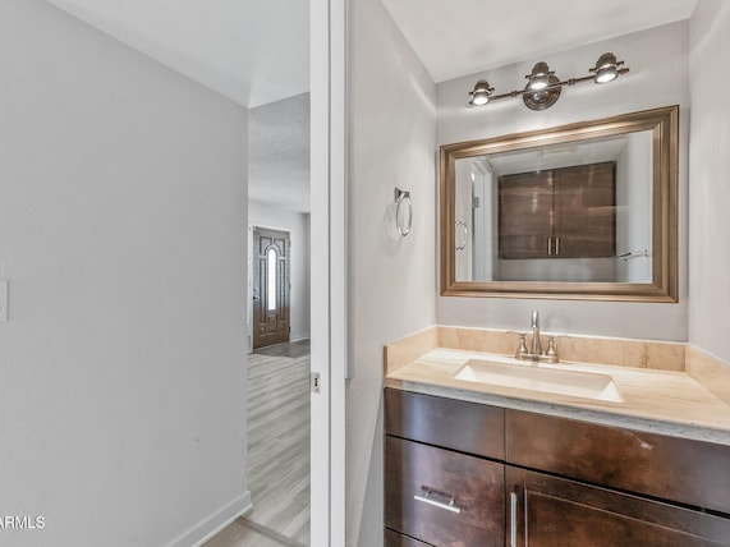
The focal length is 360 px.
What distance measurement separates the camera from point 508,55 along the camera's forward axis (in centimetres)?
163

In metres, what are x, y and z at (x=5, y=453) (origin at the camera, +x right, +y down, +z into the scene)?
(-1.16, 0.58, 1.16)

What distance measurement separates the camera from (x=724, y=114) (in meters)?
1.10

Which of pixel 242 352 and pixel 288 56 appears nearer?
pixel 288 56

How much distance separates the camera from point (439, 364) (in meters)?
1.47

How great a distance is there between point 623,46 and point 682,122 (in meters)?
0.40

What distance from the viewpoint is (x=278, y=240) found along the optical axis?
20.7 ft

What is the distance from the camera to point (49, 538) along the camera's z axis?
1266 mm

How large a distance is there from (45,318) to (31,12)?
3.48ft

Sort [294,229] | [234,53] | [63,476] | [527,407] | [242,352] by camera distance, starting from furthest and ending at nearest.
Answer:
[294,229]
[242,352]
[234,53]
[63,476]
[527,407]

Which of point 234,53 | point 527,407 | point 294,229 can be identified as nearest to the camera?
point 527,407

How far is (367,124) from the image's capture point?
1215 mm

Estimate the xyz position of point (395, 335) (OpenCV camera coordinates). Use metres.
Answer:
(0.12, 0.24, 1.42)

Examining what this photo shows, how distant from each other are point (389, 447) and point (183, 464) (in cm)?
108

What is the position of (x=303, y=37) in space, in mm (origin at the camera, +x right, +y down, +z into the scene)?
(-262, -1003, 1531)

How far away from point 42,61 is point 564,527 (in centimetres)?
226

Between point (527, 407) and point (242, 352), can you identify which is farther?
point (242, 352)

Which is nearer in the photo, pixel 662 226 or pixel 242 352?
pixel 662 226

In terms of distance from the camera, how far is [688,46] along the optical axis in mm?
1393

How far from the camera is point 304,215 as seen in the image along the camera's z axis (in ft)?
22.6

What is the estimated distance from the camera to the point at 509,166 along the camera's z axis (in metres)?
1.72

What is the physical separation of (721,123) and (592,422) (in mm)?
999

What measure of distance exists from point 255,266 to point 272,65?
4370 millimetres
